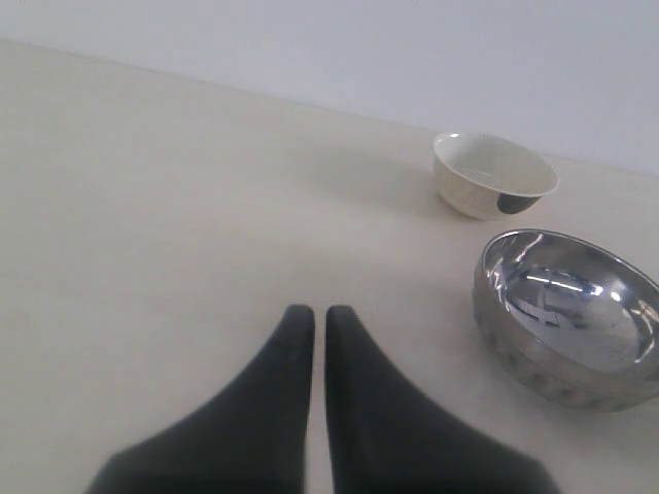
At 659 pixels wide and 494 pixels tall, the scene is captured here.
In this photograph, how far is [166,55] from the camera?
0.65m

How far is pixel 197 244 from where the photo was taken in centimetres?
40.1

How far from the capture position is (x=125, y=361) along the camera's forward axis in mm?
305

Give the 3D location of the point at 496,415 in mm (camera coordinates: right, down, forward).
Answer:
(104, 118, 315)

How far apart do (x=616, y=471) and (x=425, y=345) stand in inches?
5.06

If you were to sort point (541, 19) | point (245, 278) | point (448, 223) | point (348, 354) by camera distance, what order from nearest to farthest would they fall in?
point (348, 354), point (245, 278), point (448, 223), point (541, 19)

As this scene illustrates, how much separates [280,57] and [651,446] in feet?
1.76

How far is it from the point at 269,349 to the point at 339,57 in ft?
1.93

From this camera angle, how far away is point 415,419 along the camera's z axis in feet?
0.22

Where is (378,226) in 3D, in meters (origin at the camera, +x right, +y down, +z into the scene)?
(0.046, 0.003, 0.460)

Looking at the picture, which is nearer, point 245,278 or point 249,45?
point 245,278

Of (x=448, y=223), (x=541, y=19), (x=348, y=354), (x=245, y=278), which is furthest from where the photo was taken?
(x=541, y=19)

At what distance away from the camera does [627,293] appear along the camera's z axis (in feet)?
1.26

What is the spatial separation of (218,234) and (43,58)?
40.7cm

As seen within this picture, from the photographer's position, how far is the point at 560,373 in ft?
0.97

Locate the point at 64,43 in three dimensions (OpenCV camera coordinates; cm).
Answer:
(-33.7, -23.1, 65.7)

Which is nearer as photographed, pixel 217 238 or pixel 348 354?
pixel 348 354

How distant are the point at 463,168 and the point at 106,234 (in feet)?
1.17

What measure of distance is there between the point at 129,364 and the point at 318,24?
0.45m

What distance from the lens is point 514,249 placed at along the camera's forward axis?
375 millimetres

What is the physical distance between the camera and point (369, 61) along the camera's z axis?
62.8cm

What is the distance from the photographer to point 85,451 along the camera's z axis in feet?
0.85

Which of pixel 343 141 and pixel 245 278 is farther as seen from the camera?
pixel 343 141
